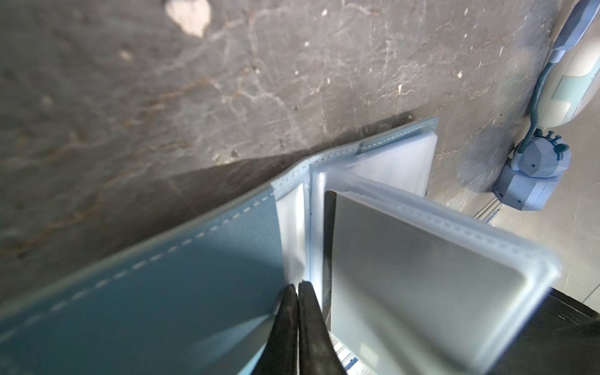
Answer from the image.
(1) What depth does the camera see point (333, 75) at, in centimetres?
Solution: It's 7.0 cm away.
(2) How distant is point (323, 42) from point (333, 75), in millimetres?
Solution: That's roughly 10 mm.
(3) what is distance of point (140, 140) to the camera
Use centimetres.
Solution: Estimated at 4.6 cm.
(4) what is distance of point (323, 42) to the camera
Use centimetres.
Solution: Point (323, 42) sits about 6.3 cm away.
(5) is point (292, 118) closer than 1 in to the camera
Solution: No
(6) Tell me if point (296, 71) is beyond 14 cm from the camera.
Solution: No
